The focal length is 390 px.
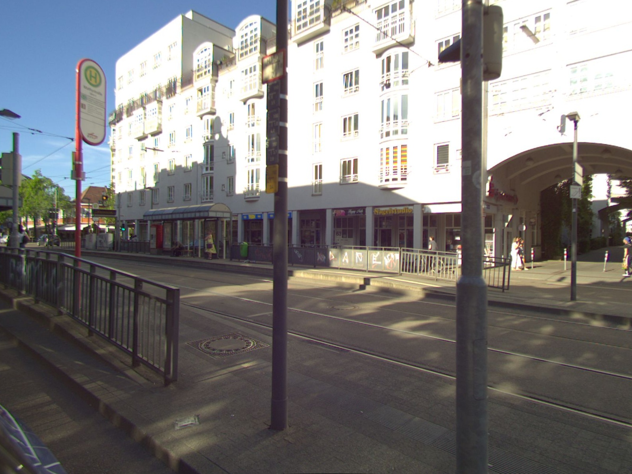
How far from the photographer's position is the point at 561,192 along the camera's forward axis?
27.1 metres

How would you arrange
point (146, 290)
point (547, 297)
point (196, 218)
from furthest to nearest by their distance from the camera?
1. point (196, 218)
2. point (146, 290)
3. point (547, 297)

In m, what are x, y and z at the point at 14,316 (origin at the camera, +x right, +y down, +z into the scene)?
(-5.23, 1.34, 7.08)

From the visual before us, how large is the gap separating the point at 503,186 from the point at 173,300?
1876cm

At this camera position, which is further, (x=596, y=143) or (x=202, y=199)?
(x=202, y=199)

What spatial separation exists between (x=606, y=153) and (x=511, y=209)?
20.6 feet

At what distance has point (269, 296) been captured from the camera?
1057 cm

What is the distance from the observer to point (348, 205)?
25142mm

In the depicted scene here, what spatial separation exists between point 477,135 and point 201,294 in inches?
395

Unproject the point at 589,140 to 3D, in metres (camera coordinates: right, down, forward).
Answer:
(11.95, -4.12, 16.76)

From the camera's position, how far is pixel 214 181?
35691 millimetres

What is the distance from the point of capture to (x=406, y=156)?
880 inches

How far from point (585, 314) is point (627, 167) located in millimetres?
17591

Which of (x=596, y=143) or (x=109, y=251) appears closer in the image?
(x=596, y=143)

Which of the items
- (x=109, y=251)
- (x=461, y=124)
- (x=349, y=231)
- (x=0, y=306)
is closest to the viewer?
(x=461, y=124)

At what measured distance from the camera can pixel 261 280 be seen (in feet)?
48.5

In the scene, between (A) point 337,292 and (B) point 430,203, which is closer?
(A) point 337,292

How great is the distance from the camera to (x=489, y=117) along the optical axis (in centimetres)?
197

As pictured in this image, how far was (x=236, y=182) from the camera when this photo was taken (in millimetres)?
33451

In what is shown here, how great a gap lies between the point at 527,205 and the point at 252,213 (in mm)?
20010

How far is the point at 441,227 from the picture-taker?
939 inches

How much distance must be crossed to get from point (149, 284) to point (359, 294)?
22.8ft

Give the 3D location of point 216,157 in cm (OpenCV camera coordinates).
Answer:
(-883, -694, 3554)
